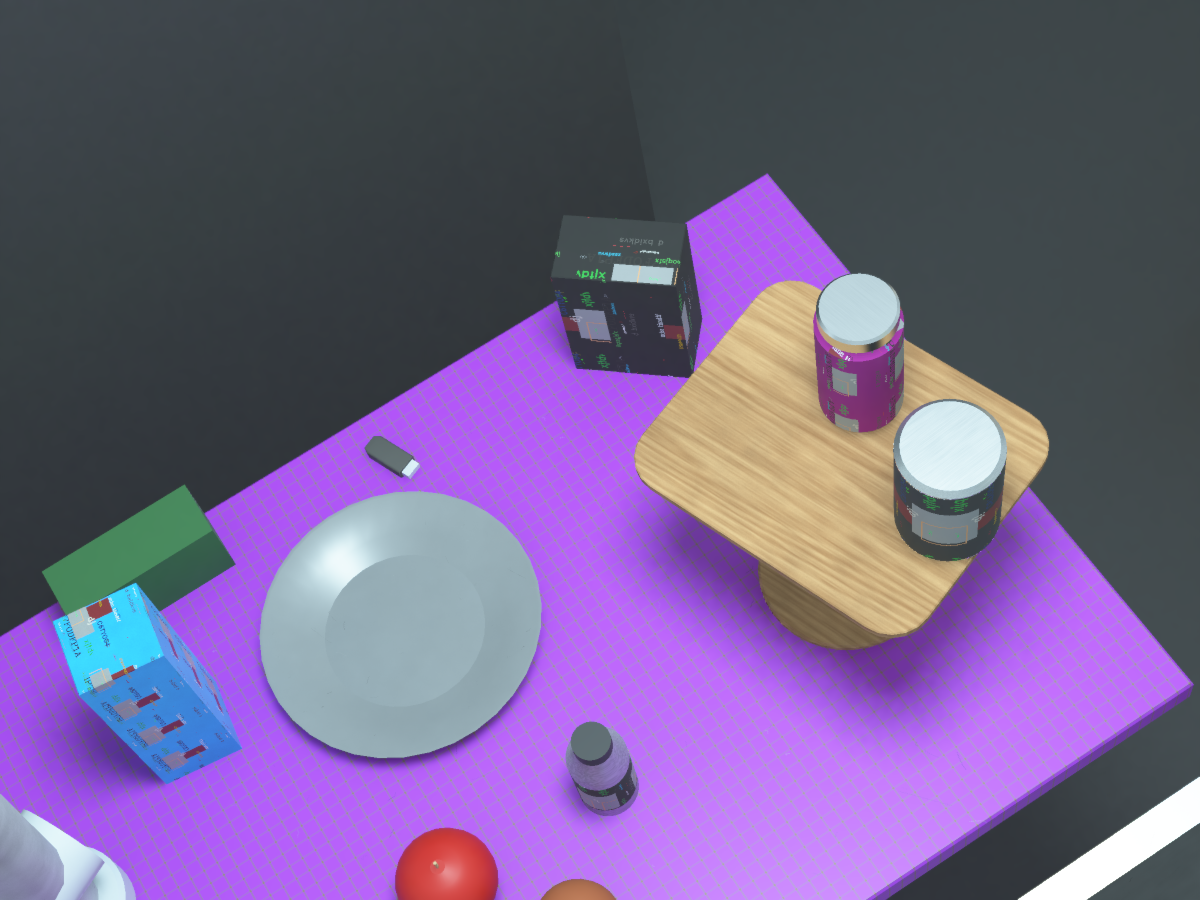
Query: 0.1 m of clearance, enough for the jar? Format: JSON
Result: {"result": true}
